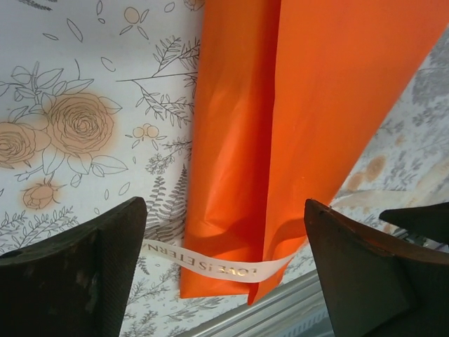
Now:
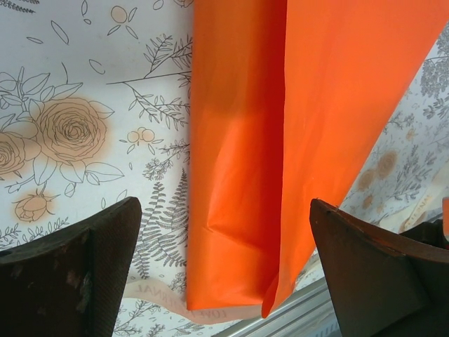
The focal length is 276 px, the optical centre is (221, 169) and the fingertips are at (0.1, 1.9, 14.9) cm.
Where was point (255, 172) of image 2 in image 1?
[251, 170]
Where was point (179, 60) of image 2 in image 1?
[186, 61]
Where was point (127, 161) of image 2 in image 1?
[131, 155]
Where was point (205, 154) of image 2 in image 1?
[206, 152]
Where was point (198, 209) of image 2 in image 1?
[197, 203]
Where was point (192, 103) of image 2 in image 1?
[196, 102]
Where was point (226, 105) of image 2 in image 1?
[229, 105]
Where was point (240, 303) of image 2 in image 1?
[228, 293]
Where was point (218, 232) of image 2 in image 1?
[214, 226]
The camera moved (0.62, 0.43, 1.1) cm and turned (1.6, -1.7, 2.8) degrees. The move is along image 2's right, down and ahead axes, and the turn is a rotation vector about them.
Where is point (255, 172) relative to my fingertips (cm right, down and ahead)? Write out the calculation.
In image 1: (251, 170)
Lens distortion: small
With the camera's turn undone = (251, 170) rotated by (-1.6, 1.7, -2.8) degrees = (260, 176)
Shift in x = 260 − 255 = 5 px, too small to triangulate
Estimated depth ≈ 21.2 cm
Right of the camera = (x − centre x) × depth ÷ focal length = (255 − 221) × 21.2 ÷ 276 = 2.6 cm
Down from the camera = (y − centre y) × depth ÷ focal length = (172 − 169) × 21.2 ÷ 276 = 0.2 cm
From the fingertips = (right, down, depth) − fingertips = (2.6, 0.2, 21.2) − (0.1, 1.9, 14.9) = (2.5, -1.7, 6.3) cm
Would closing now pinch that exact spot? no
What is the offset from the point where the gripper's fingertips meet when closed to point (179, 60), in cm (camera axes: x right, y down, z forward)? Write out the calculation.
In image 1: (186, 61)
Lens distortion: small
With the camera's turn undone = (186, 61) rotated by (-1.6, 1.7, -2.8) degrees = (190, 72)
Shift in y = 72 − 60 = 12 px
Pixels from centre = 72 − 169 = -97 px
Depth = (focal length × move down − pixels from centre × move ahead) ÷ shift = (276 × 0.43 − (-97) × 1.1) ÷ 12 = (118.68 − (-106.7)) ÷ 12 = 225.38 ÷ 12 = 18.8 cm
Right of the camera = (x − centre x) × depth ÷ focal length = (179 − 221) × 18.8 ÷ 276 = -2.9 cm
Down from the camera = (y − centre y) × depth ÷ focal length = (60 − 169) × 18.8 ÷ 276 = -7.4 cm
From the fingertips = (right, down, depth) − fingertips = (-2.9, -7.4, 18.8) − (0.1, 1.9, 14.9) = (-3.0, -9.3, 3.9) cm
Would closing now pinch that exact spot? no
